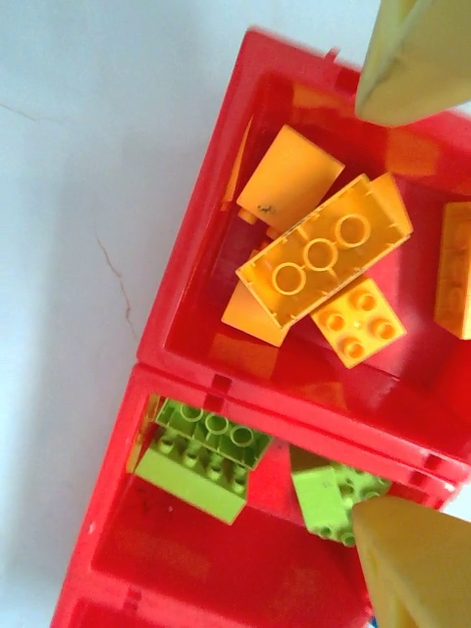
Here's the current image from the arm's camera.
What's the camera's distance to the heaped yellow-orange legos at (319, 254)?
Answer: 16.1 cm
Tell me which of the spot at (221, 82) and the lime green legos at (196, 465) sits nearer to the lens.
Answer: the spot at (221, 82)
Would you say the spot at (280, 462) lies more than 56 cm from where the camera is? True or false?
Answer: false
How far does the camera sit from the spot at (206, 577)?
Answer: 19.9 cm
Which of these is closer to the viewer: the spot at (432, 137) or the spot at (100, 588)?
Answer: the spot at (432, 137)
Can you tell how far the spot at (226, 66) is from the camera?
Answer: 18.9 cm
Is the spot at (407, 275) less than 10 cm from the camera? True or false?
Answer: false
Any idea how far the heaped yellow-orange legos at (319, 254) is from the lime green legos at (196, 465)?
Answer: 13.9 cm
